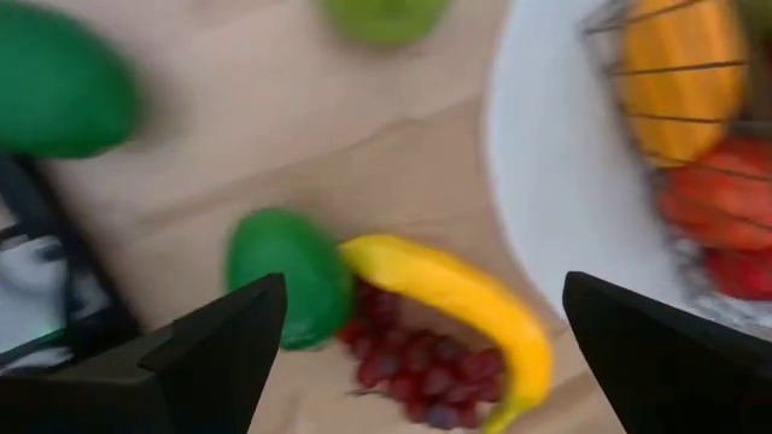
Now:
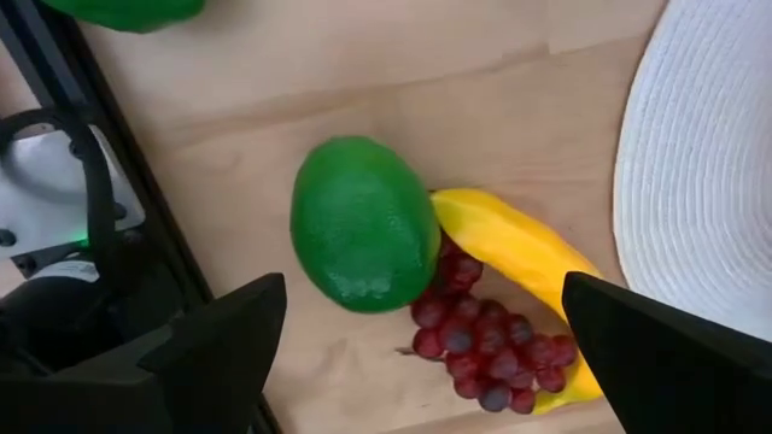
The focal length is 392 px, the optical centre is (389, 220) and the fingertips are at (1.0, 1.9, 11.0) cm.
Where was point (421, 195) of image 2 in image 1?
[327, 247]
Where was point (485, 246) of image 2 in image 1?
[397, 279]
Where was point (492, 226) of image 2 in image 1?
[402, 261]
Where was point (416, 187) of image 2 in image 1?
[322, 239]
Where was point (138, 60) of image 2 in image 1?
[92, 180]
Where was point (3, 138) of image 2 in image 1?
out of view
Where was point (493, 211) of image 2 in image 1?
[401, 249]
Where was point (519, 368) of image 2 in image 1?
[452, 382]
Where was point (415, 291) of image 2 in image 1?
[335, 326]
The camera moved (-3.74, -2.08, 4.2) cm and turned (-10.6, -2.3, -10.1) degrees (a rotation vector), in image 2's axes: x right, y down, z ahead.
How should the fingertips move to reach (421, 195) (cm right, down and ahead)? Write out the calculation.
Match in image 1: (327, 247)
Lens distortion: small
Corrected for the turn = (327, 247) rotated by (10.6, 2.3, 10.1) degrees = (345, 165)
Disparity in x = 345 − 421 = -76 px
Pixels from centre = 345 − 389 = -44 px
Depth = (focal length × move right − pixels from centre × move ahead) ÷ disparity = (392 × (-3.74) − (-44) × 4.2) ÷ (-76) = (-1466.08 − (-184.8)) ÷ (-76) = -1281.28 ÷ (-76) = 16.9 cm
Right of the camera = (x − centre x) × depth ÷ focal length = (421 − 389) × 16.9 ÷ 392 = 1.4 cm
Down from the camera = (y − centre y) × depth ÷ focal length = (195 − 220) × 16.9 ÷ 392 = -1.1 cm
Offset = (right, down, depth) − fingertips = (1.4, -1.1, 16.9) − (1.0, 1.9, 11.0) = (0.4, -3.0, 5.9) cm
Between the fingers? no
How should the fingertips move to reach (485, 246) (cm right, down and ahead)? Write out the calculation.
Match in image 1: (397, 279)
Lens distortion: small
Corrected for the turn = (397, 279) rotated by (10.6, 2.3, 10.1) degrees = (409, 208)
Disparity in x = 409 − 485 = -76 px
Pixels from centre = 409 − 389 = 20 px
Depth = (focal length × move right − pixels from centre × move ahead) ÷ disparity = (392 × (-3.74) − 20 × 4.2) ÷ (-76) = (-1466.08 − 84) ÷ (-76) = -1550.08 ÷ (-76) = 20.4 cm
Right of the camera = (x − centre x) × depth ÷ focal length = (485 − 389) × 20.4 ÷ 392 = 5.0 cm
Down from the camera = (y − centre y) × depth ÷ focal length = (246 − 220) × 20.4 ÷ 392 = 1.4 cm
Offset = (right, down, depth) − fingertips = (5.0, 1.4, 20.4) − (1.0, 1.9, 11.0) = (4.0, -0.5, 9.4) cm
Between the fingers? no
